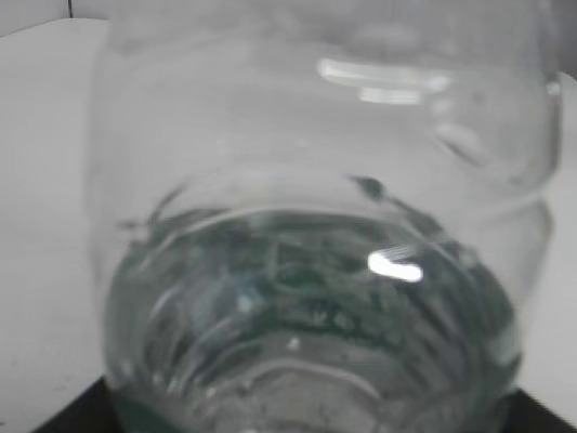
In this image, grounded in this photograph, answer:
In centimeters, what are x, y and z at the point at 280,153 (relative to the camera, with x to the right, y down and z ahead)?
(-0.5, -4.2, 34.8)

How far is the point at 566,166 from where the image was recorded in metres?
0.360

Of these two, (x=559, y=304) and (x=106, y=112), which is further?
(x=106, y=112)

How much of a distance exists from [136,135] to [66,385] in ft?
0.681

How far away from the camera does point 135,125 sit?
0.362 m

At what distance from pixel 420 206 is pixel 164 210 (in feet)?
0.475

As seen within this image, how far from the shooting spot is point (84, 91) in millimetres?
409

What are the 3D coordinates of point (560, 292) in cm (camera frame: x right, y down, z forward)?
(11.9, 3.3, 23.7)

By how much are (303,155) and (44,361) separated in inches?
8.31

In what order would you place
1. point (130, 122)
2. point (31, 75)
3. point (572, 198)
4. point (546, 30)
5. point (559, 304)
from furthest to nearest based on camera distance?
point (546, 30) → point (31, 75) → point (130, 122) → point (572, 198) → point (559, 304)

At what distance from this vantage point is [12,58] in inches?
18.07

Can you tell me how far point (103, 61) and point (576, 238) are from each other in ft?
1.279

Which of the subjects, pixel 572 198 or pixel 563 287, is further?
pixel 572 198

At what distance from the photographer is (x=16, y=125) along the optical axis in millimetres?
343

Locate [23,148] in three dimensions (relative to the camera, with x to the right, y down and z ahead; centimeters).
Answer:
(-15.7, -4.0, 31.6)

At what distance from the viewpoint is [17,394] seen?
0.168 m

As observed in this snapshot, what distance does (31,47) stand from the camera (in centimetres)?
49.1

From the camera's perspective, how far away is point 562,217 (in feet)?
0.979

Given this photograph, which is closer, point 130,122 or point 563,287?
point 563,287

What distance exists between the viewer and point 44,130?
34.1 cm

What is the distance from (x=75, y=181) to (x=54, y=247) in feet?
0.207

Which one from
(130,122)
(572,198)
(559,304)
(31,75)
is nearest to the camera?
(559,304)

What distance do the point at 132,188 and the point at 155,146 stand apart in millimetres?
54
